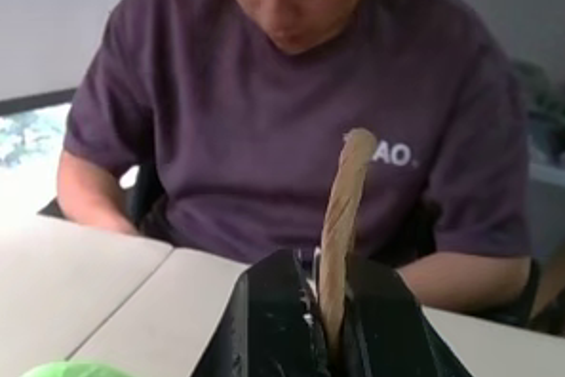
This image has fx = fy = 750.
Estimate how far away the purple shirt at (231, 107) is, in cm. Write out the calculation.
True size: about 54.4 cm
Opposite edges: (70, 111), (519, 102)
Size in pixels = sqrt((519 - 70)^2 + (111 - 102)^2) = 449 px
Distance from the camera = focal length * true size / size in pixels = 750 * 54.4 / 449 = 90.9 cm
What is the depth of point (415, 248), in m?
0.884
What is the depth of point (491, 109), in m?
0.807
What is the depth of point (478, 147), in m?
0.813
